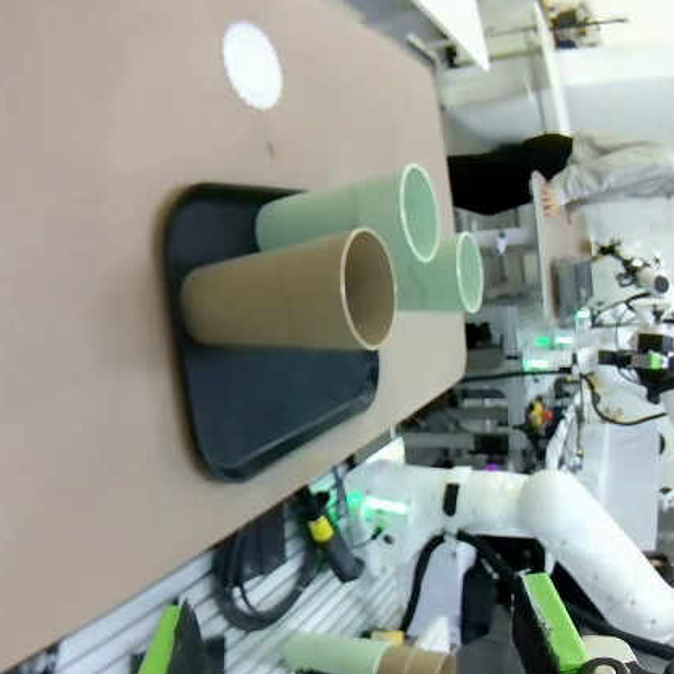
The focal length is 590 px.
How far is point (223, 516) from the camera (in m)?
0.509
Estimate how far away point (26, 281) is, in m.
0.346
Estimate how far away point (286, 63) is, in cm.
60.0
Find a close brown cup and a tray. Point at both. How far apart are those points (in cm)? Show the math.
Close brown cup: pixel (321, 292), depth ≈ 38.4 cm
Tray: pixel (257, 403), depth ≈ 55.5 cm
Gap in the image plane ≈ 10.1 cm
Depth gap = 55.5 - 38.4 = 17.1 cm
Straight-line distance = sqrt(gap in the image plane^2 + depth gap^2) = sqrt(10.1^2 + 17.1^2) = 19.9 cm
